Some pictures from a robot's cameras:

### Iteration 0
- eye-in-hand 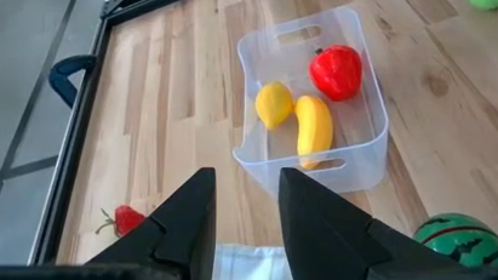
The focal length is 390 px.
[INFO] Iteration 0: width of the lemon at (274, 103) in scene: 49 mm

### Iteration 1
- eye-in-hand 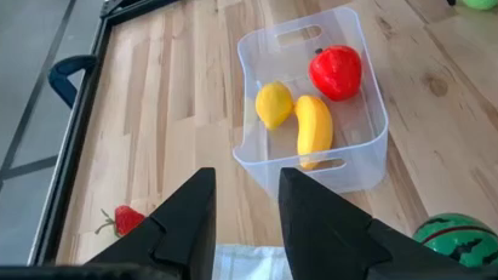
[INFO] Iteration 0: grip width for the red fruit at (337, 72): 58 mm
